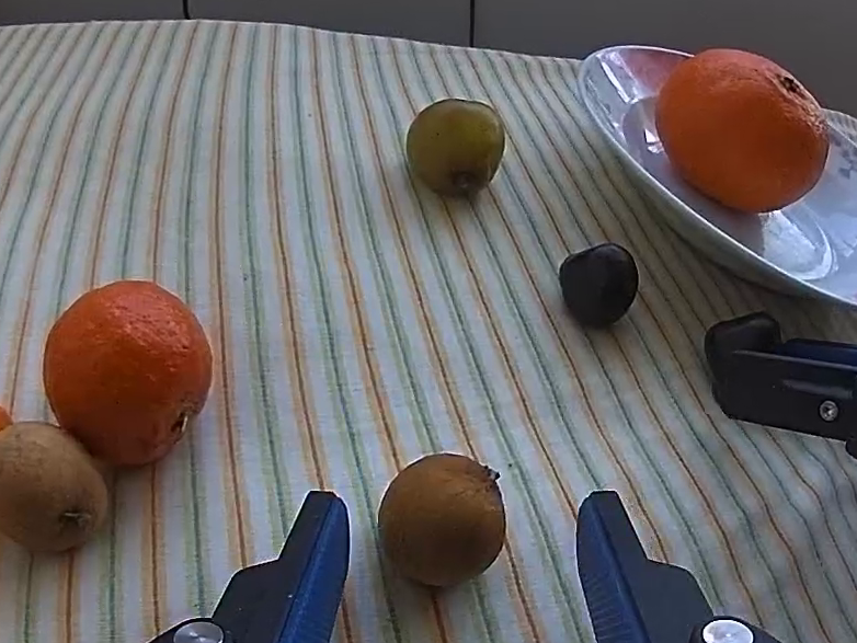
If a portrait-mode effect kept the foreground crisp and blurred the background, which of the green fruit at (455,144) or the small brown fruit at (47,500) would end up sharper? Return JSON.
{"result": "the small brown fruit"}
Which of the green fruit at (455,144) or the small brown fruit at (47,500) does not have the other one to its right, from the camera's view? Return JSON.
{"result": "the green fruit"}
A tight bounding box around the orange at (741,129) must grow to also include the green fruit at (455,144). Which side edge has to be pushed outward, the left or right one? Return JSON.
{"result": "left"}
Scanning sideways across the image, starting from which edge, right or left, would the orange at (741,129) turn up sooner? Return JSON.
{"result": "right"}
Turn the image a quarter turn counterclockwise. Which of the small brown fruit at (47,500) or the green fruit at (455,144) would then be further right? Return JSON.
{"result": "the small brown fruit"}
